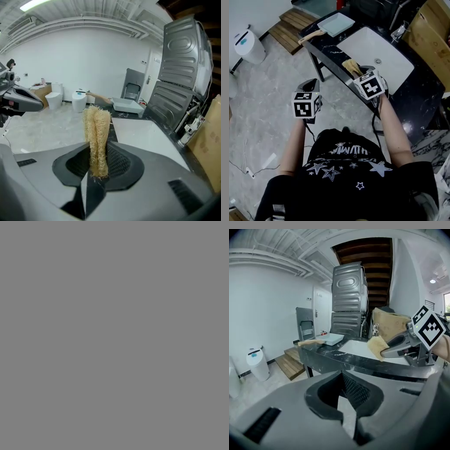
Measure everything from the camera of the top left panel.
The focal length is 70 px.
The distance from the camera to the point at (82,68) is 170.4cm.
The front-to-back separation from the tan loofah scrubber seen at (96,128) back to the point at (101,58) is 157.7cm.
Between the white wall seen at (68,62) and the point at (98,148), the greater distance from the camera belongs to the white wall seen at (68,62).
Between the point at (94,163) and the point at (64,107), the greater distance from the camera belongs to the point at (64,107).
Judging by eye, the point at (121,113) is 40.0cm from the camera.
The segment joining the point at (94,163) and the white wall seen at (68,62) has a length of 243.0cm.
The depth of the point at (149,103) is 91.2cm.
